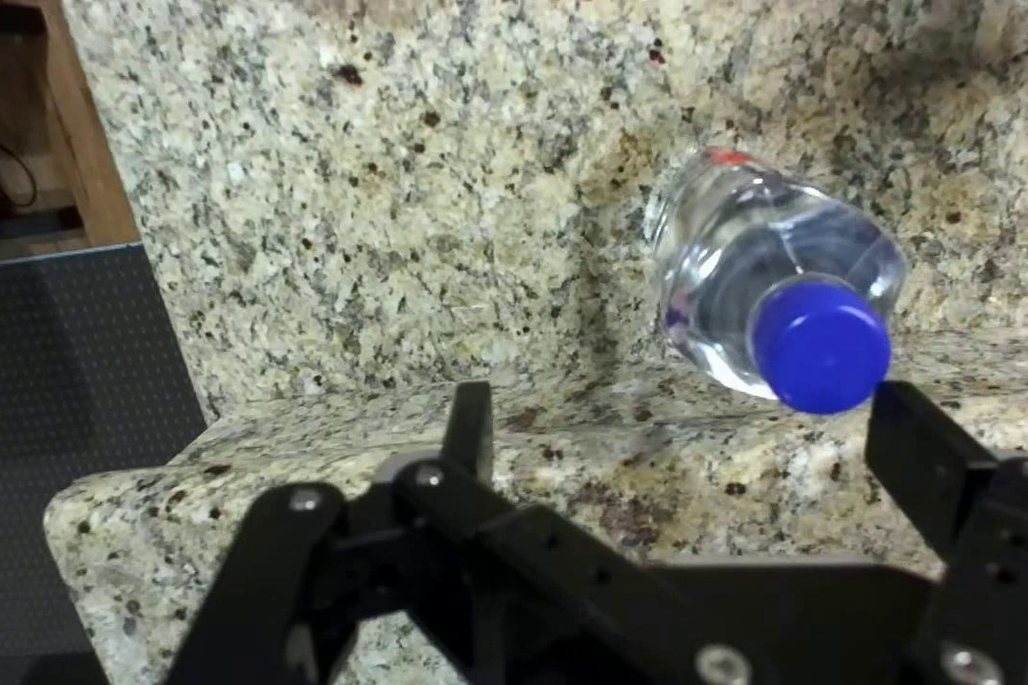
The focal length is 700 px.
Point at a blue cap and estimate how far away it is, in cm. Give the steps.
Position in the image: (822, 346)
Edge pixels: (770, 295), (865, 399)
Size in the image = sqrt((865 - 770)^2 + (399 - 295)^2) = 141 px
Physical size: about 3.3 cm
Depth = focal length * physical size / size in the image = 700 * 3.3 / 141 = 16.4 cm
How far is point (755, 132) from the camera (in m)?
0.317
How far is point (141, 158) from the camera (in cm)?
34.6
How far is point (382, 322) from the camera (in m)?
0.366
